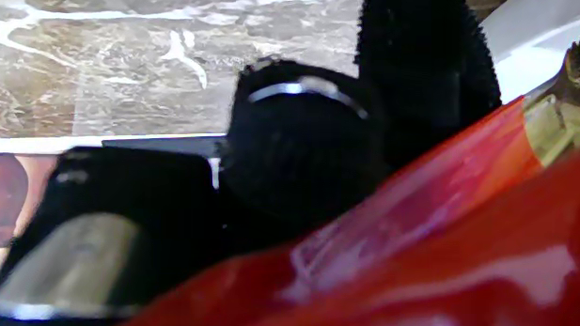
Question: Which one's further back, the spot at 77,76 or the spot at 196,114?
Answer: spot at 196,114

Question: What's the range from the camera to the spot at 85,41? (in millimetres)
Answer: 230

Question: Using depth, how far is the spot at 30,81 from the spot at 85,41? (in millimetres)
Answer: 66

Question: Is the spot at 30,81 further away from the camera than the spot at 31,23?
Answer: yes

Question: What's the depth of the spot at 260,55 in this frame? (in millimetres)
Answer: 249

